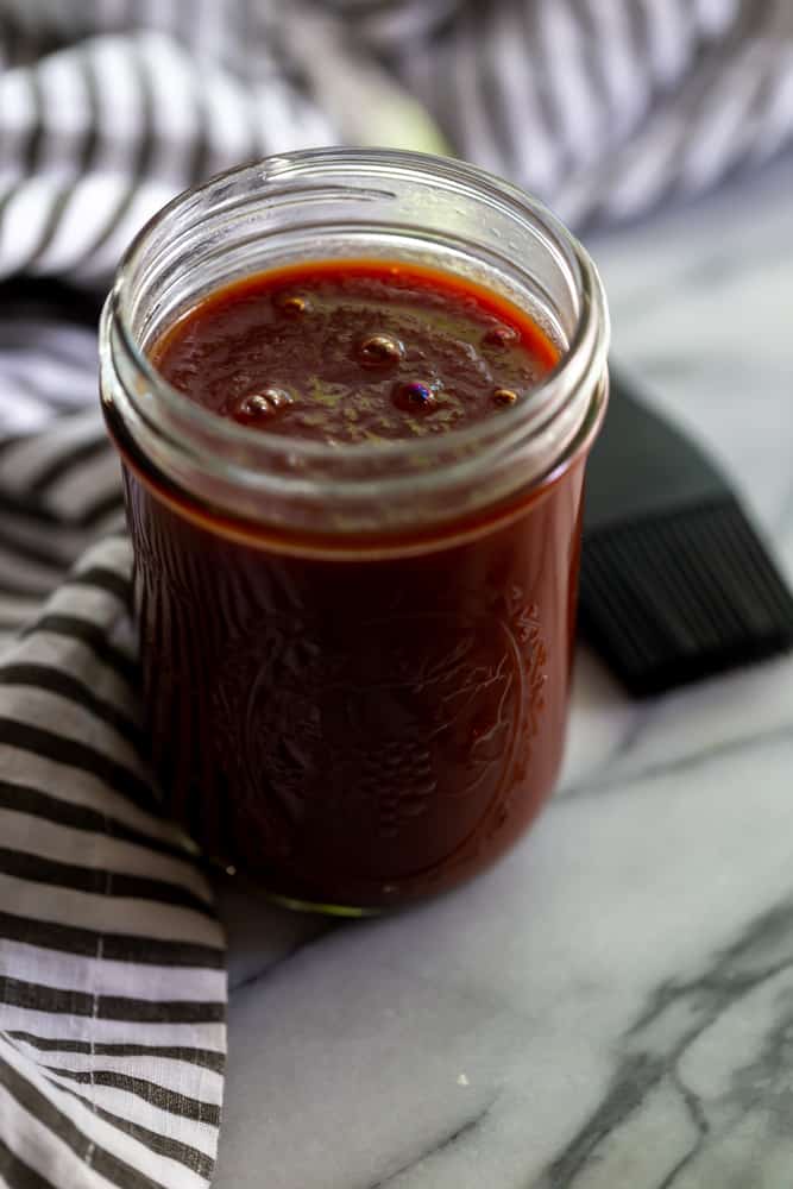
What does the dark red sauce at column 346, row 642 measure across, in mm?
66 millimetres
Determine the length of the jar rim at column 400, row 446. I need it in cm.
7.2 centimetres
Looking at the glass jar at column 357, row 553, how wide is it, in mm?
65 millimetres
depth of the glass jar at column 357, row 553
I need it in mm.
331 millimetres
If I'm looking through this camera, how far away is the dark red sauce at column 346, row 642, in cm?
34.2 centimetres
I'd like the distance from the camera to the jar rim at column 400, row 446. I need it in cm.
32.6 centimetres
